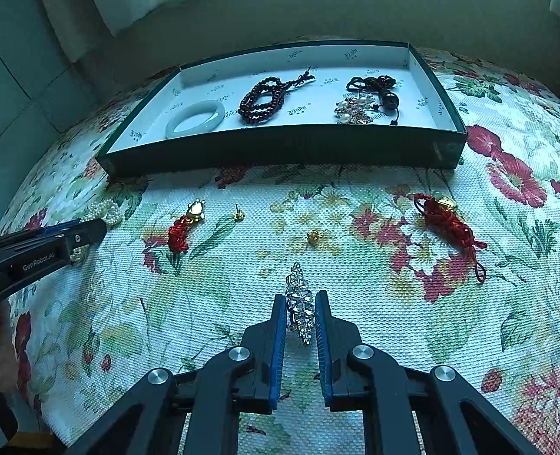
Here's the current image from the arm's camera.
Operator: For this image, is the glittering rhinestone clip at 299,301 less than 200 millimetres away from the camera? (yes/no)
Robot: Yes.
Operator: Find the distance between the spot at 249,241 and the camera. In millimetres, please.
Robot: 165 millimetres.
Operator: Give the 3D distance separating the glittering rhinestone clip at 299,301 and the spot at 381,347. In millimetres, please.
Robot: 46 millimetres or so.
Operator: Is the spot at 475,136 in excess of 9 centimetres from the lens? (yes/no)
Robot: Yes.
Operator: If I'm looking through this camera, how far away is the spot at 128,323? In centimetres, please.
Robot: Around 14.8 centimetres.
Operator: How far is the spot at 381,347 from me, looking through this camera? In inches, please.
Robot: 4.5 inches or so.
